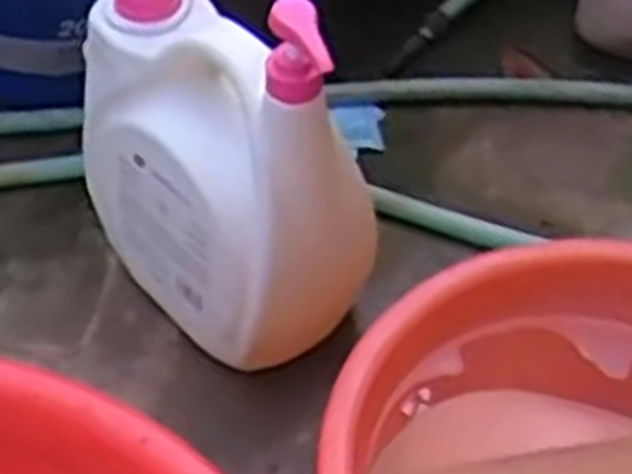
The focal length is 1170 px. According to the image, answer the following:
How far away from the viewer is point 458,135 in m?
1.071

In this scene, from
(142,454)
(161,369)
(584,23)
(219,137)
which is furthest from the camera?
(584,23)

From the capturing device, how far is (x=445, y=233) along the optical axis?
993 mm

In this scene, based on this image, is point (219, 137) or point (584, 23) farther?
point (584, 23)

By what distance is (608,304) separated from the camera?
0.830 m

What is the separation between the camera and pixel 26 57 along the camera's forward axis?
1052 millimetres

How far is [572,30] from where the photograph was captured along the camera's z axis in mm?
1119

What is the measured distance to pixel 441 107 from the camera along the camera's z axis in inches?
42.66

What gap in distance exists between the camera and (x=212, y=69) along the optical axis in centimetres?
78.8

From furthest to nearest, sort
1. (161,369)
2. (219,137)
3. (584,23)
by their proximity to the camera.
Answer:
(584,23), (161,369), (219,137)

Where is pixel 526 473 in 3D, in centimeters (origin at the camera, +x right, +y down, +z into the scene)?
(4.4, 5.0, 25.1)

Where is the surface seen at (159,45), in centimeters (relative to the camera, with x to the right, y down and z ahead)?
(-10.8, -13.2, 80.6)

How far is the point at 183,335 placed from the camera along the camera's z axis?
3.030 feet

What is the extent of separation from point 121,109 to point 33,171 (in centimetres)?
20.4

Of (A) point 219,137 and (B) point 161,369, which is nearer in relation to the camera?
(A) point 219,137

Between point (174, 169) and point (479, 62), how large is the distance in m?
0.406

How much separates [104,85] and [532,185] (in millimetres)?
394

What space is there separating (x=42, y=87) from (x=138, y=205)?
25.6 centimetres

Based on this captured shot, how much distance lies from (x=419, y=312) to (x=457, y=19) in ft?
1.443

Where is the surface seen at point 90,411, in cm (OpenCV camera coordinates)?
(-13.0, 10.0, 66.2)

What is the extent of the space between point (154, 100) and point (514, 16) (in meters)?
0.458

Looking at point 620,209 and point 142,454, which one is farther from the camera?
point 620,209

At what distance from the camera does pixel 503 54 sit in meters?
1.121
